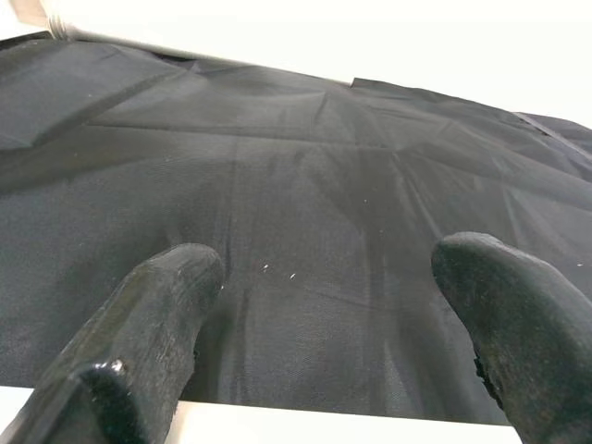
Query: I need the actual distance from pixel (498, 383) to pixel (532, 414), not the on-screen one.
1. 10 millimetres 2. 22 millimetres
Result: 1
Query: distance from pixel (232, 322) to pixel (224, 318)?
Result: 4 millimetres.
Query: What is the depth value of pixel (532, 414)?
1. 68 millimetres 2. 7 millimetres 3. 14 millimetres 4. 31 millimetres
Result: 1
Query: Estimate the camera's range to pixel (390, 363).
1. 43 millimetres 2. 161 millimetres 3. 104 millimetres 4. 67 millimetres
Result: 2
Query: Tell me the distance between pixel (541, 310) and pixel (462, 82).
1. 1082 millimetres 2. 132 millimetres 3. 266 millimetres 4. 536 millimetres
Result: 4
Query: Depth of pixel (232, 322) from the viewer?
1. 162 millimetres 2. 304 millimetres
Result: 1
